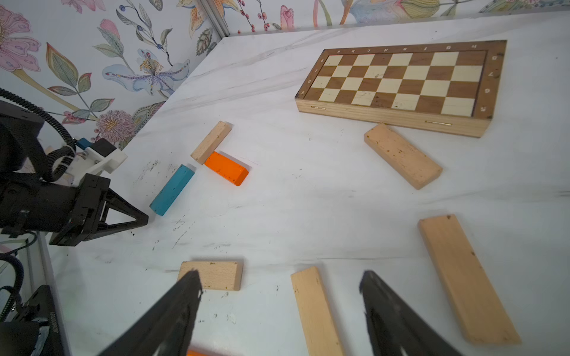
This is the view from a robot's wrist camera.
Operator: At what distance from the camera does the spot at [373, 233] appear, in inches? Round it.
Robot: around 9in
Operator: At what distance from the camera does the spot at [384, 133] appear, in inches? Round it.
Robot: around 10in
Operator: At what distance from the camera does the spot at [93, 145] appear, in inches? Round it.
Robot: around 12in
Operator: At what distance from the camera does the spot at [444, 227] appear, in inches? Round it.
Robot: around 7in
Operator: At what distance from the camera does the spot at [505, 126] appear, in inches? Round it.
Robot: around 9in
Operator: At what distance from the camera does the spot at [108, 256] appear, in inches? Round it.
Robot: around 14in
